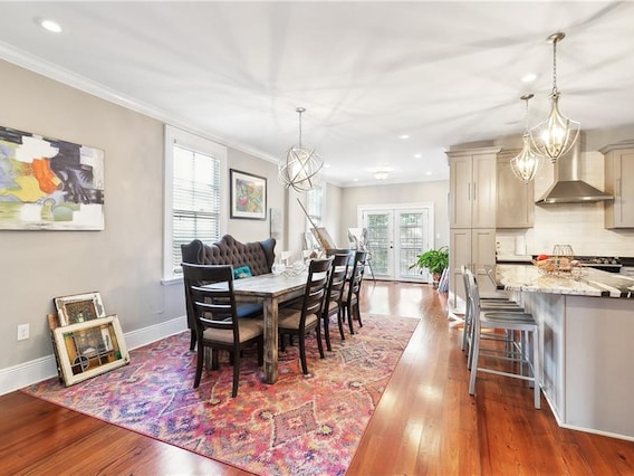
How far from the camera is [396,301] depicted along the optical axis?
19.4ft

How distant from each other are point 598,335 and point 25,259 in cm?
420

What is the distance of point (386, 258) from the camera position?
8614 mm

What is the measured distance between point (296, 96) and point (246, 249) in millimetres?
2116

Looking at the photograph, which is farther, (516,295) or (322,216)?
(322,216)

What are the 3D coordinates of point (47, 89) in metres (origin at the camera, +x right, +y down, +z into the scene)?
(-2.34, -1.28, 2.73)

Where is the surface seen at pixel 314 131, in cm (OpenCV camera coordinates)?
(-4, -151, 450)

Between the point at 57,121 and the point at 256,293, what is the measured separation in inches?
92.6

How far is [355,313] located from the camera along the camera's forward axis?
4401 millimetres

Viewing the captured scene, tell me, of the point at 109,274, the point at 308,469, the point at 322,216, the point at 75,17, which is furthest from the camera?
the point at 322,216

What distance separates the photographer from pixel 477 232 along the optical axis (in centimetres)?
474

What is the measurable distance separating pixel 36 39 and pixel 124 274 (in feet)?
6.95

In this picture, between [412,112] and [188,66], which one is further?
[412,112]

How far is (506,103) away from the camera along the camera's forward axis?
138 inches

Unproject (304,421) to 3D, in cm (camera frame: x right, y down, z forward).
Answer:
(-8, 121, 209)

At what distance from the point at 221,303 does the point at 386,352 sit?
1786mm

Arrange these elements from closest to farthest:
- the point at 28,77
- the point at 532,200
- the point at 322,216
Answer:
the point at 28,77, the point at 532,200, the point at 322,216

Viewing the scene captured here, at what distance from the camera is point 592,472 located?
1.65 meters

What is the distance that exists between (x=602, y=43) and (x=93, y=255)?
4637mm

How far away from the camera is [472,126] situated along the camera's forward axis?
4248 mm

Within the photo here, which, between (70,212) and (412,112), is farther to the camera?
(412,112)

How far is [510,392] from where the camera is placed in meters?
2.48

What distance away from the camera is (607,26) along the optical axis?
7.21 ft
